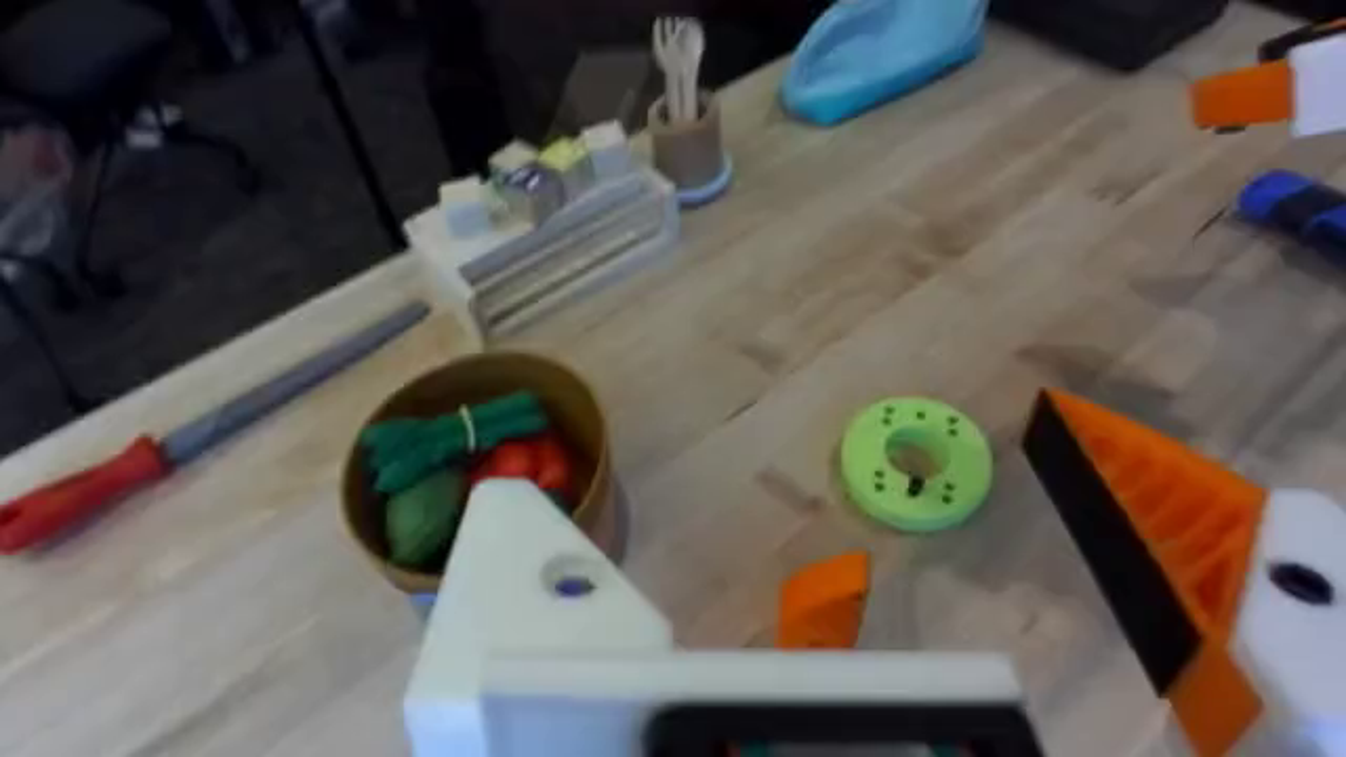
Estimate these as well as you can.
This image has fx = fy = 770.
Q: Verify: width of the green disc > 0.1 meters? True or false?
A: False
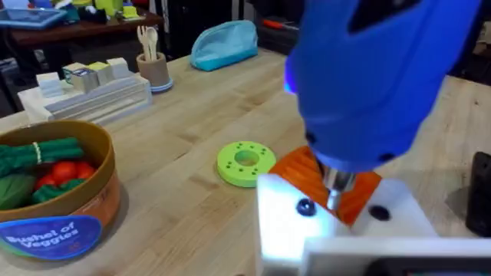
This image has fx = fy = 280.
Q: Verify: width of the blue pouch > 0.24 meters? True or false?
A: False
